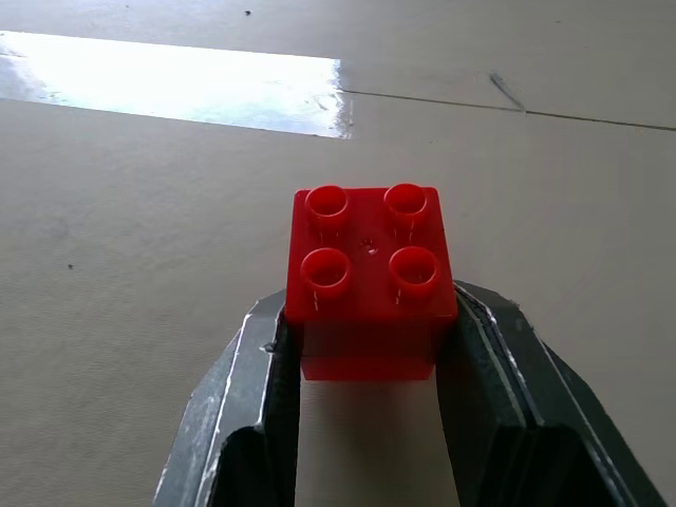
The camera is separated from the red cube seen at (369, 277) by 79 millimetres.
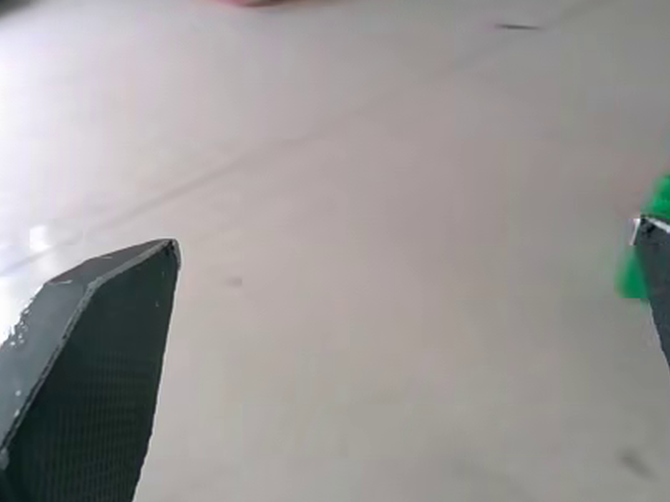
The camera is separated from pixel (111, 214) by 313 millimetres.
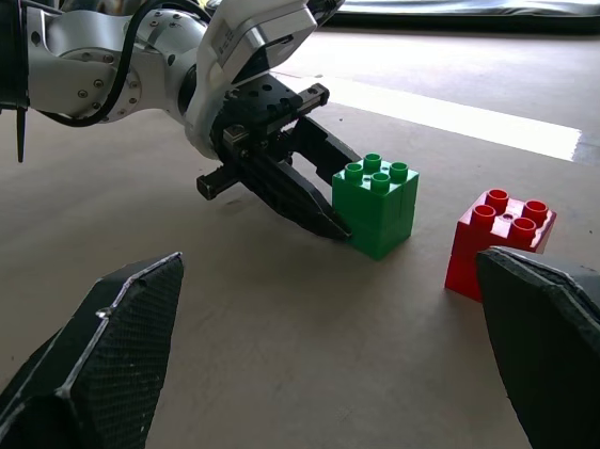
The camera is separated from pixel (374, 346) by 172 millimetres.
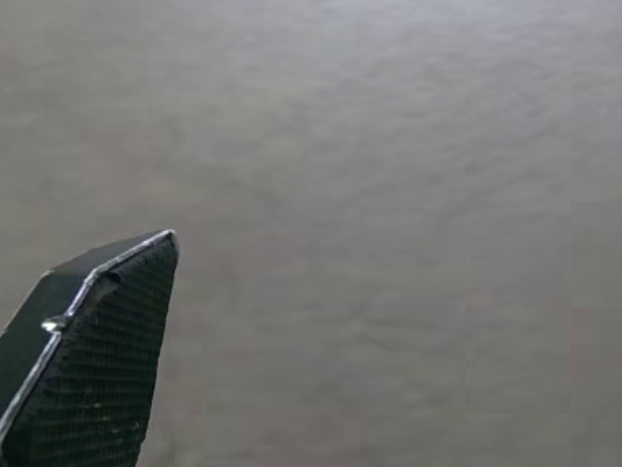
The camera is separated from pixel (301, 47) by 197 millimetres.
